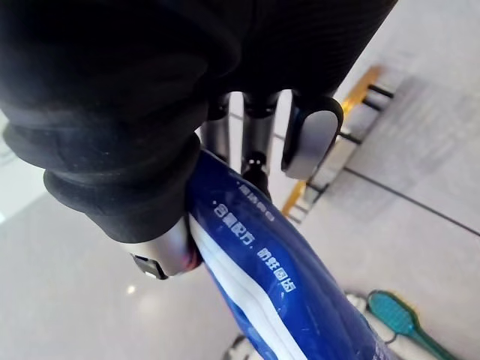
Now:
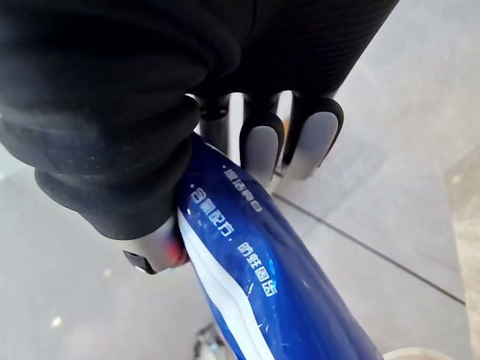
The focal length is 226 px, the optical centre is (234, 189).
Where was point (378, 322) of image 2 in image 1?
[468, 309]
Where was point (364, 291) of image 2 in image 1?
[455, 274]
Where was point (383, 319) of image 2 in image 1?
[475, 306]
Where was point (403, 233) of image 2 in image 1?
out of view
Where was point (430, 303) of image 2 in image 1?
out of view
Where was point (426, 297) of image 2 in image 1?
out of view
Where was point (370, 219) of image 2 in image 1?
[470, 191]
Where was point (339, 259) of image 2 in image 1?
[423, 239]
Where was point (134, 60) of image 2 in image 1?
on the gripper
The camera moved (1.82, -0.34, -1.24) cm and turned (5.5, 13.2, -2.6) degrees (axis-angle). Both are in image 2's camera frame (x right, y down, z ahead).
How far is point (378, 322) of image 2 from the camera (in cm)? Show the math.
Match in image 1: (468, 309)
Lens distortion: too large to triangulate
Depth by eye: about 60.1 cm
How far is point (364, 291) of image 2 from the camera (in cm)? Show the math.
Match in image 1: (455, 274)
Lens distortion: small
With the camera's turn undone = (455, 274) rotated by (-5.5, -13.2, 2.6) degrees = (373, 291)
Disparity in x = 373 - 364 = 9 px, too small to triangulate
Depth by eye: about 55.8 cm
